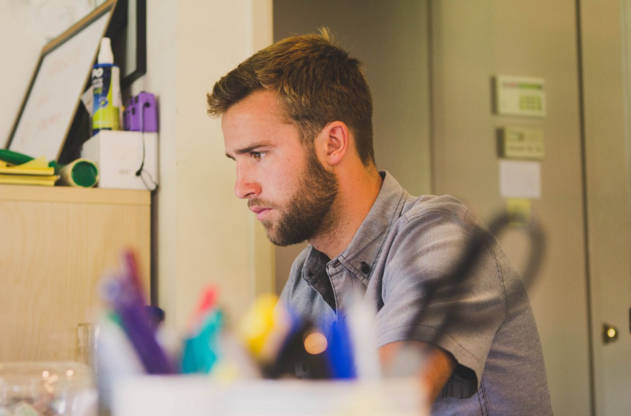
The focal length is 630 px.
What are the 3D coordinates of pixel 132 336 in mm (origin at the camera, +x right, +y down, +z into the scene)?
(-75, 53, 261)

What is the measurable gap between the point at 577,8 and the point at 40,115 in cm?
168

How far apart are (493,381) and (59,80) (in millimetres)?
1440

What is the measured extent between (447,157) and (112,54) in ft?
3.24

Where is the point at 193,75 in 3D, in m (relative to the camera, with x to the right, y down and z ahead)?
(-0.28, -0.30, 1.45)

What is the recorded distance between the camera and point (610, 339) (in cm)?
195

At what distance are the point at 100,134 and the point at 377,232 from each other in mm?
753

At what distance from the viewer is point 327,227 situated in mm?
1200

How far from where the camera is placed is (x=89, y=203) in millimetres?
1444

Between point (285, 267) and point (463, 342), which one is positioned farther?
point (285, 267)

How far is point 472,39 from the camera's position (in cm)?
194

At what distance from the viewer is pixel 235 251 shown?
4.82ft

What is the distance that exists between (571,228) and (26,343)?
61.3 inches

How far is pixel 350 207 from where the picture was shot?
1.20m

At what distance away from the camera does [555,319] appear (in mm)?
1928

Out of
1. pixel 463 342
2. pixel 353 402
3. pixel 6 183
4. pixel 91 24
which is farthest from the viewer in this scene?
pixel 91 24

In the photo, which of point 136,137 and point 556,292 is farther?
point 556,292

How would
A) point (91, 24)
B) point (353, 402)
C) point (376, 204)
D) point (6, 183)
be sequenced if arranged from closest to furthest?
point (353, 402), point (376, 204), point (6, 183), point (91, 24)

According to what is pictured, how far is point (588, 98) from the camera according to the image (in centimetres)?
201

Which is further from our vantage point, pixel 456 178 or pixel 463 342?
pixel 456 178

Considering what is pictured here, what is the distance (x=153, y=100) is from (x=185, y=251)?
384 mm

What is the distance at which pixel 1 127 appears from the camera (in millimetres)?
1893

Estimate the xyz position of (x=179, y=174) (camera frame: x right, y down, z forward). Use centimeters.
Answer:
(-30, -7, 141)
